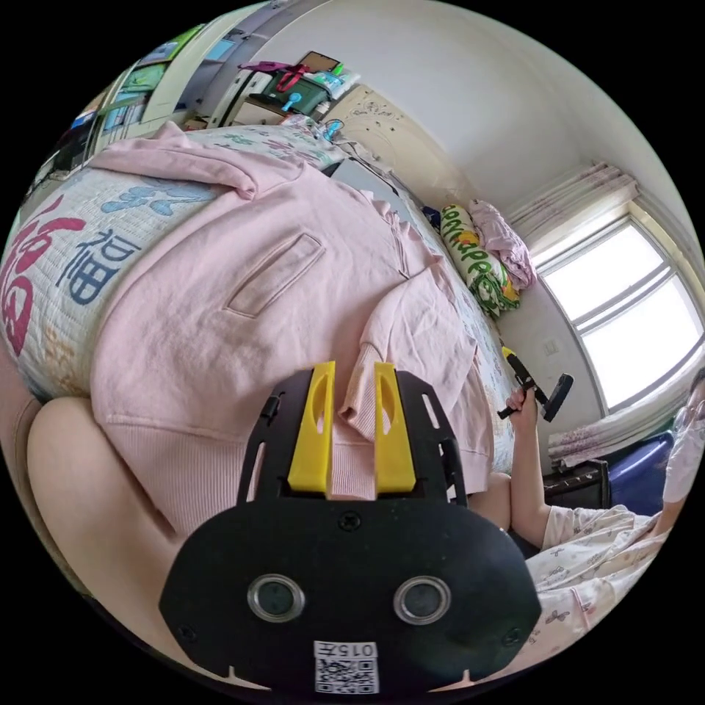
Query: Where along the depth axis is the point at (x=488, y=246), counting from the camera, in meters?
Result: 1.704 m
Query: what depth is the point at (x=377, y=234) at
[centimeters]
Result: 65.6 cm
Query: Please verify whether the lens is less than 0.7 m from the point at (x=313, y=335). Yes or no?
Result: yes
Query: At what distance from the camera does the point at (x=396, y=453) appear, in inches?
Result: 2.8 in
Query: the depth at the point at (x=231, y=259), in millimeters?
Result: 266 mm
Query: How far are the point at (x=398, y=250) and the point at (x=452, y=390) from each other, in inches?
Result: 21.0 in
